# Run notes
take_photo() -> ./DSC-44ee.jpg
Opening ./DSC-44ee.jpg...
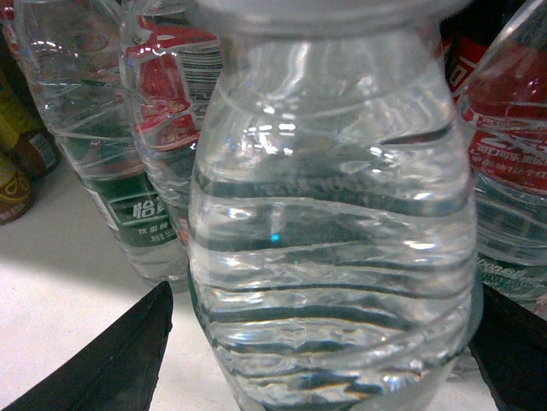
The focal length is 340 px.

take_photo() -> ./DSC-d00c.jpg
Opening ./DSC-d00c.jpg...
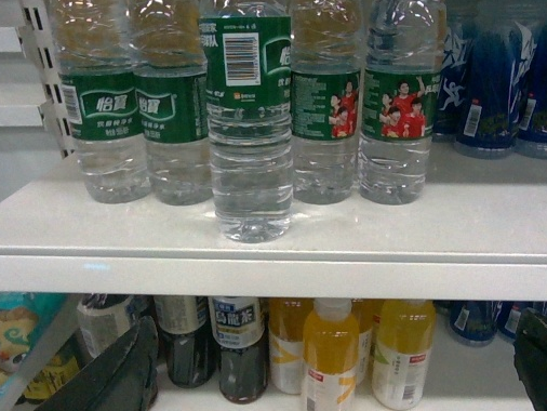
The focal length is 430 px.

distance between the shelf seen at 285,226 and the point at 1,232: 9.4 in
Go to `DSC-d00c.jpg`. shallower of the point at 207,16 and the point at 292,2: the point at 207,16
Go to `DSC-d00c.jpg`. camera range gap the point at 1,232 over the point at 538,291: 2.0 in
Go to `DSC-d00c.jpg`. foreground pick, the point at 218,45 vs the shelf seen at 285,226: the point at 218,45
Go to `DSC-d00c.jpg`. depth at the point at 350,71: 13.9 in
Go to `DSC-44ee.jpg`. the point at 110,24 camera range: 6.0 in
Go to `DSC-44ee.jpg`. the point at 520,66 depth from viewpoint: 3.8 in
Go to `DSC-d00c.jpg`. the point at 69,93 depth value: 14.6 in
